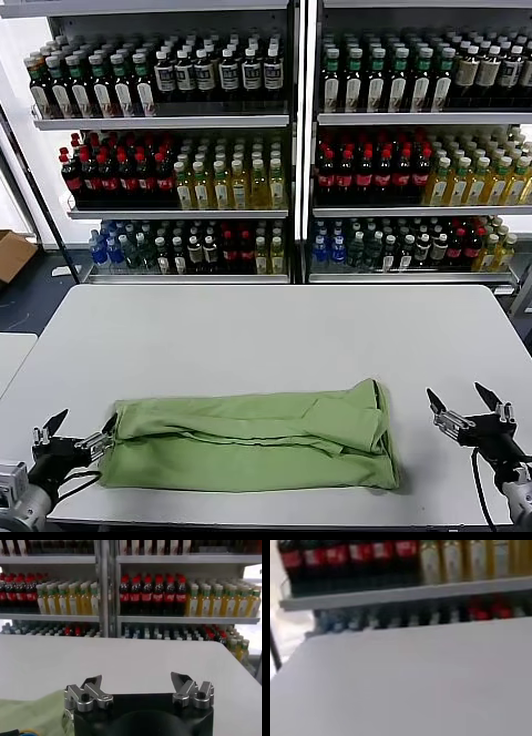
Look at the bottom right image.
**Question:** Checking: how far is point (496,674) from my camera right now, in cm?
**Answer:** 45.8

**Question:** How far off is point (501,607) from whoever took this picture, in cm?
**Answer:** 120.4

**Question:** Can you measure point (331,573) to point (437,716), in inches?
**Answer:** 34.1

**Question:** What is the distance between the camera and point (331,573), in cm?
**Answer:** 117.2

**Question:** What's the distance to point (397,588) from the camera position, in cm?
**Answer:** 114.6

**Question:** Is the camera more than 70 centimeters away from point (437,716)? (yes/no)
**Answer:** no

